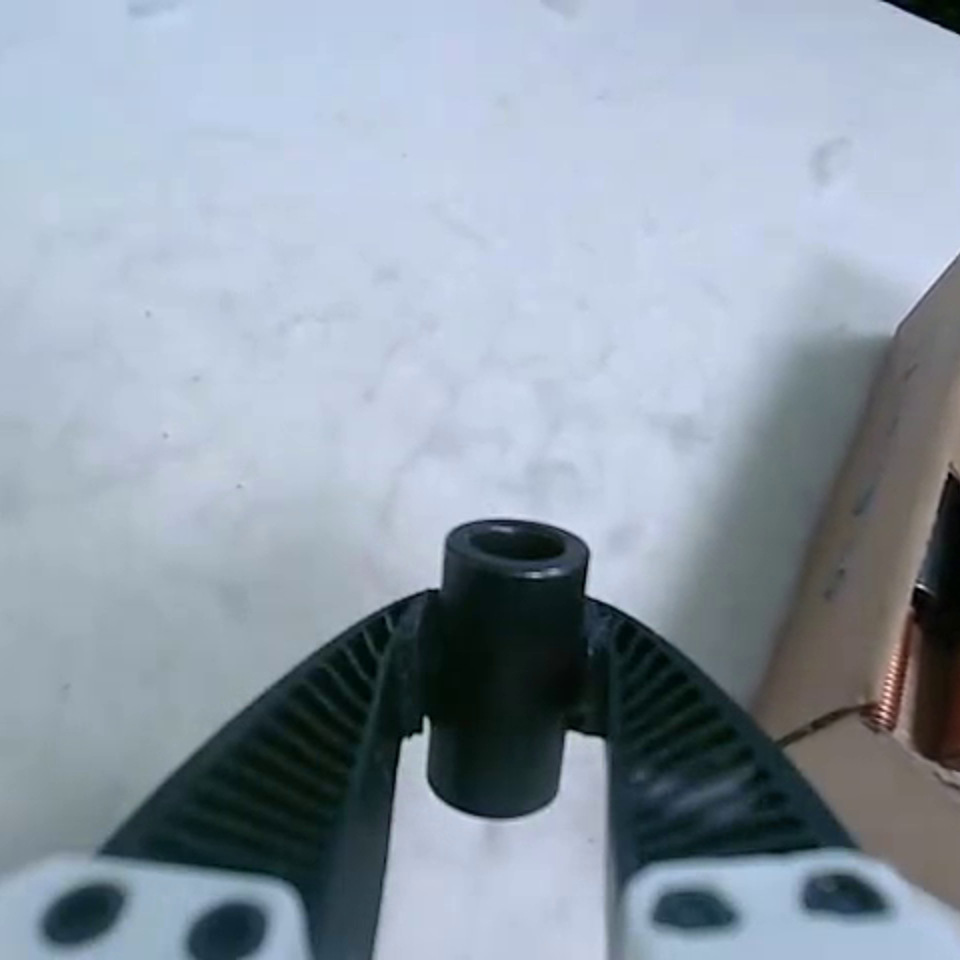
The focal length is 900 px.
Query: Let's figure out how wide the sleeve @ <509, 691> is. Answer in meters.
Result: 0.020 m
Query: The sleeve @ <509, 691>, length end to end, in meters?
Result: 0.042 m
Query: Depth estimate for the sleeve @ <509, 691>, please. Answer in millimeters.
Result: 121 mm
